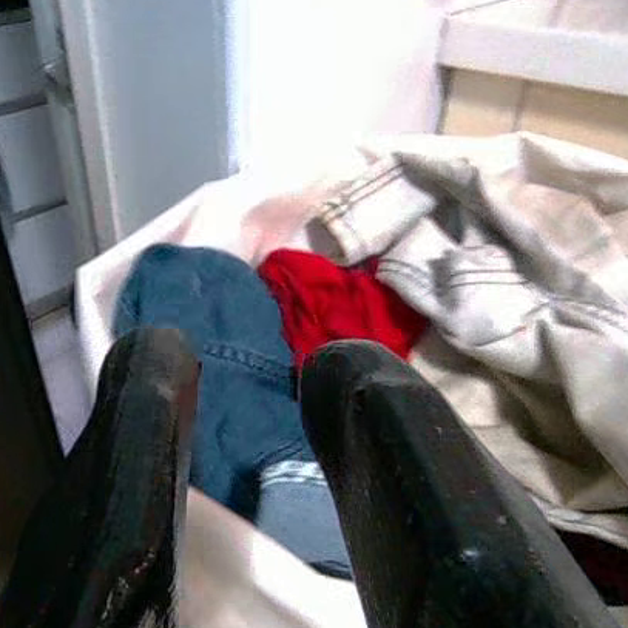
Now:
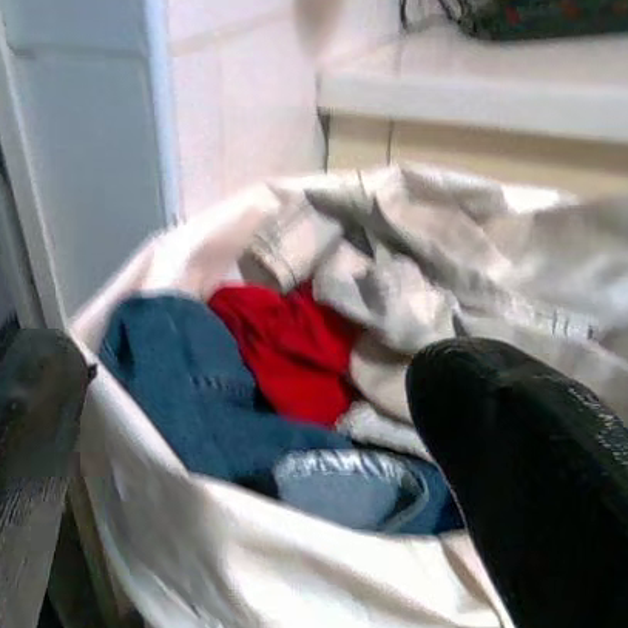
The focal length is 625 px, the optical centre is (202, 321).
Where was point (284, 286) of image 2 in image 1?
[350, 258]
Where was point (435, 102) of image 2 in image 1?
[586, 63]
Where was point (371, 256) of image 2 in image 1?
[456, 239]
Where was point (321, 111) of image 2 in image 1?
[441, 65]
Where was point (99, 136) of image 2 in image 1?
[167, 63]
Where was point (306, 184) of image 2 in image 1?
[398, 145]
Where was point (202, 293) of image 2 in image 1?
[257, 255]
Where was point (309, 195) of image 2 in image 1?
[398, 158]
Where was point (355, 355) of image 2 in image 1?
[417, 352]
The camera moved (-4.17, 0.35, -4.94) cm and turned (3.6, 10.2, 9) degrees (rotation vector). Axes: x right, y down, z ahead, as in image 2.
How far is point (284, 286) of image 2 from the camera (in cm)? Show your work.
Match in image 1: (350, 258)
Lens distortion: small
Corrected for the turn = (350, 258) rotated by (-3.6, -10.2, -9) degrees = (228, 285)
Disparity in x = 228 - 284 = -56 px
Pixels from centre = 228 - 202 = 26 px
Depth = (focal length * move right - pixels from centre * move ahead) / disparity = (625 * (-4.17) - 26 * (-4.94)) / (-56) = (-2606.25 - (-128.44)) / (-56) = -2477.81 / (-56) = 44.2 cm
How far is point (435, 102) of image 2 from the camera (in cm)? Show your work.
Match in image 1: (586, 63)
Lens distortion: small
Corrected for the turn = (586, 63) rotated by (-3.6, -10.2, -9) degrees = (404, 84)
Disparity in x = 404 - 435 = -31 px
Pixels from centre = 404 - 202 = 202 px
Depth = (focal length * move right - pixels from centre * move ahead) / disparity = (625 * (-4.17) - 202 * (-4.94)) / (-31) = (-2606.25 - (-997.88)) / (-31) = -1608.37 / (-31) = 51.9 cm
